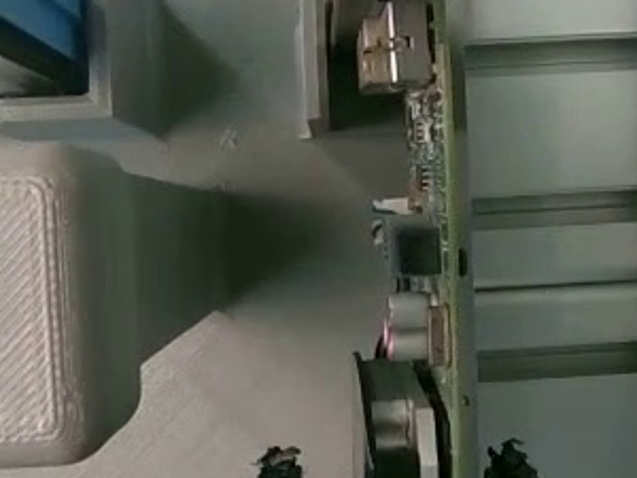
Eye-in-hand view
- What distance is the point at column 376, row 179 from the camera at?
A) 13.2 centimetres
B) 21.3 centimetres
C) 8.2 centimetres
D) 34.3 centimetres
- B)
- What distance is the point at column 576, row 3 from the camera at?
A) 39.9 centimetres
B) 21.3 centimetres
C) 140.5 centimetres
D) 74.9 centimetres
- B)
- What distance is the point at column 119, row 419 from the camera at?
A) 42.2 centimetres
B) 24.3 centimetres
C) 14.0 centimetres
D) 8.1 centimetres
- D)
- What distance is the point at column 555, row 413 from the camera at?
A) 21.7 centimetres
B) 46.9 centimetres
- A)
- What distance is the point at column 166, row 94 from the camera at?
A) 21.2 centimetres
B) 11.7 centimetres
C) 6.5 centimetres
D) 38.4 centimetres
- A)
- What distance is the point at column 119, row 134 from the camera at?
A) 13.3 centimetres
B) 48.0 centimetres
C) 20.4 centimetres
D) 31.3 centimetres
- C)
